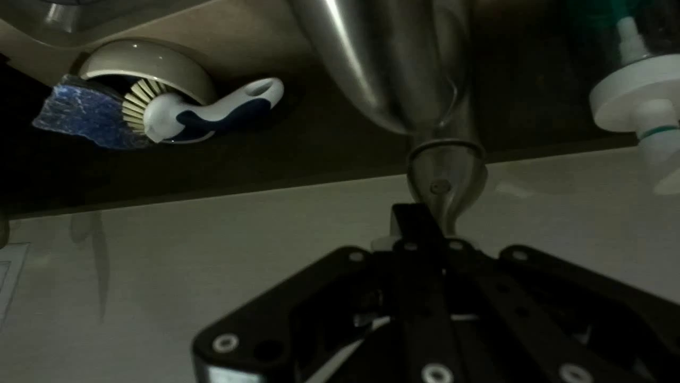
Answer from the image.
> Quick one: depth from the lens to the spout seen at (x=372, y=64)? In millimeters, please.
101mm
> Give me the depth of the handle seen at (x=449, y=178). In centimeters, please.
22.6cm
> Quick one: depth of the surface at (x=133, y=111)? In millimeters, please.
371mm
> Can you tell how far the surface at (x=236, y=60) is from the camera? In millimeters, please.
378mm
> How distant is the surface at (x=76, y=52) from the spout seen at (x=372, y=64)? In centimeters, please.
39.3cm
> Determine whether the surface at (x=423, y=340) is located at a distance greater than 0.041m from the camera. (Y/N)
Y
